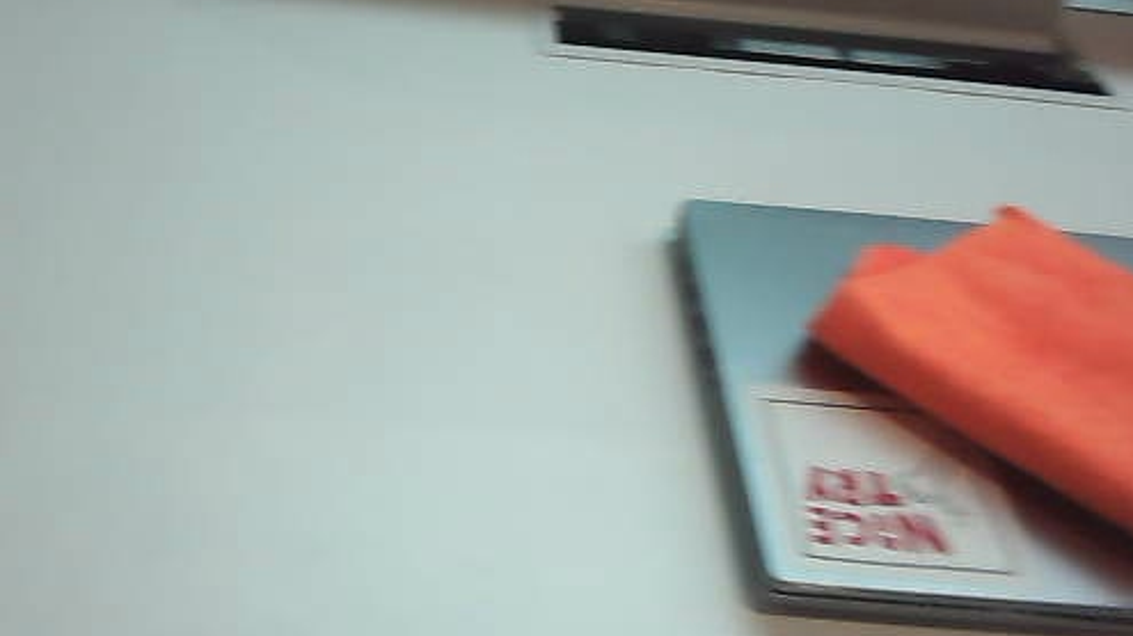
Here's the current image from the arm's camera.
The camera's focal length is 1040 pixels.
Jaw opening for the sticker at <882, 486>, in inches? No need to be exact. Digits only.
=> 3
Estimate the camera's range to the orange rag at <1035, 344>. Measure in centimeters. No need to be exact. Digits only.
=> 43
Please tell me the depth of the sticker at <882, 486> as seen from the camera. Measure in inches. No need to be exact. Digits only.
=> 15
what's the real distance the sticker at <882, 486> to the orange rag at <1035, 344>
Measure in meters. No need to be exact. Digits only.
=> 0.10
